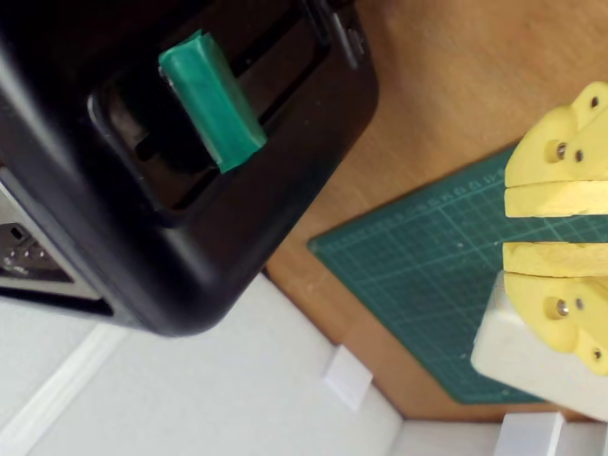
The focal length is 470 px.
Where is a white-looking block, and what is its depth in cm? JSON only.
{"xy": [349, 377], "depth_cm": 68.6}
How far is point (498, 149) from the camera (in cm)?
37.4
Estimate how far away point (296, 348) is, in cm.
66.9
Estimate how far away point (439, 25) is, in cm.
33.7
